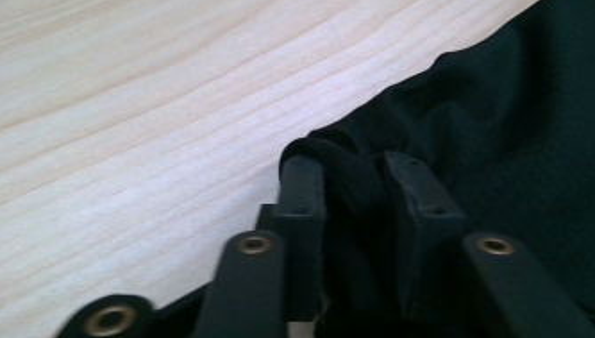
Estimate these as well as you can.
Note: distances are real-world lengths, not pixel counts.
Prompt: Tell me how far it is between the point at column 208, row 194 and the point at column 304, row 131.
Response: 0.036 meters

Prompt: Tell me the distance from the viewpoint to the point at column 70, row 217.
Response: 0.117 meters

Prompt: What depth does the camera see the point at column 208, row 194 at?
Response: 0.119 meters

